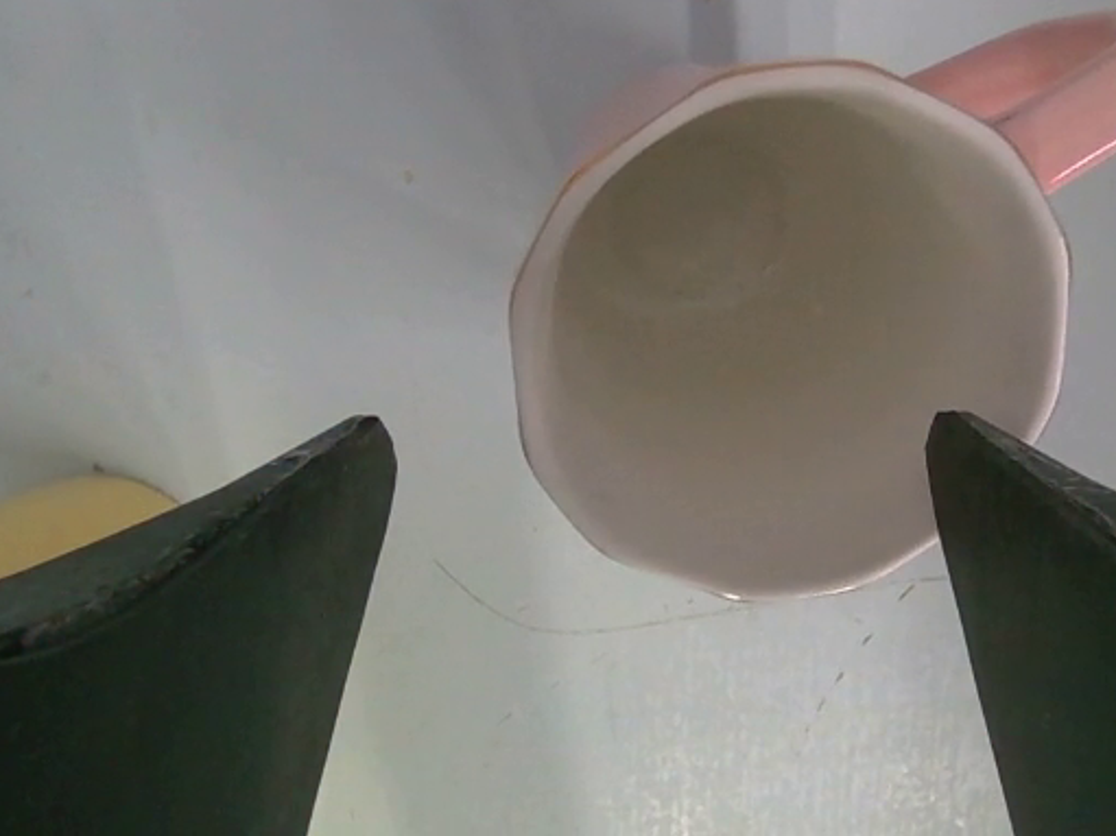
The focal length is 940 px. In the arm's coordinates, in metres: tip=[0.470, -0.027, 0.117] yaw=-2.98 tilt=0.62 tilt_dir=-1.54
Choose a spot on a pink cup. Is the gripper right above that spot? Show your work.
Pink cup: pixel (791, 289)
Spot straight below the gripper: (626, 302)
Error right in the picture ≈ 0.039 m
Error up in the picture ≈ 0.005 m
Picture right, in the arm's axes = (cos(yaw), sin(yaw)) = (cos(-2.98), sin(-2.98)) = (-0.987, -0.161)
Picture up, in the arm's axes = (-sin(yaw), cos(yaw)) = (0.161, -0.987)
Move = error right × picture right + error up × picture up = 0.039 × (-0.987, -0.161) + 0.005 × (0.161, -0.987) = (-0.038, -0.011) m
New position = tip + move = (0.470, -0.027) + (-0.038, -0.011) = (0.432, -0.038) m
Length of the move = √((-0.038)² + (-0.011)²) = 0.040 m
Lined up (within 0.02 m)? 0.040 ≥ 0.02, so no
